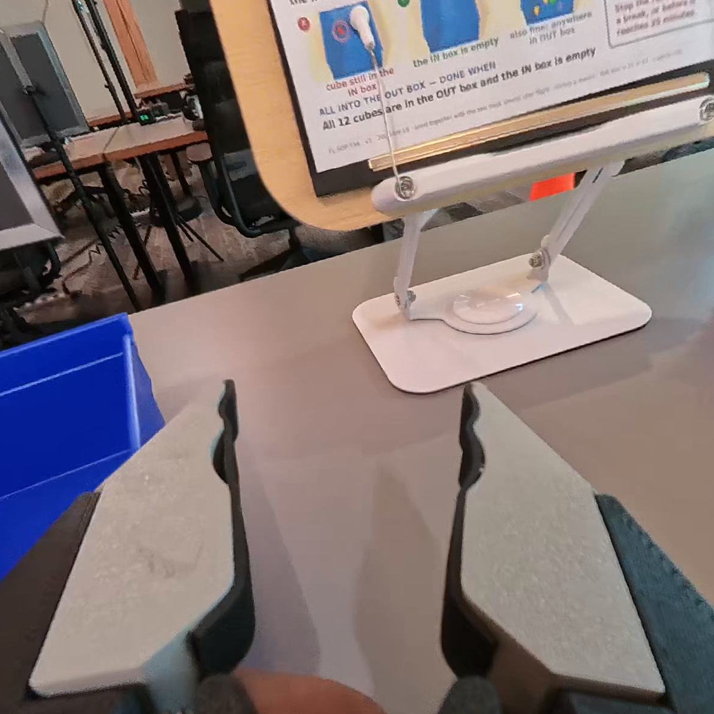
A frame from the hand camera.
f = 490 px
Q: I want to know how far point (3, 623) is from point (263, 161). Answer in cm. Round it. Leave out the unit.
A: 28
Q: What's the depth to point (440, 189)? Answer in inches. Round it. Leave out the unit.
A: 12
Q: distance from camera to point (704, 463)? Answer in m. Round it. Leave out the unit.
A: 0.28
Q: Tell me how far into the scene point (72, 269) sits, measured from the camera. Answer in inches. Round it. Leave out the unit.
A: 125
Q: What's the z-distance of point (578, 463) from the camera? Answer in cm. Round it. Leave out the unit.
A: 30
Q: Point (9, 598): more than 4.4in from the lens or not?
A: no
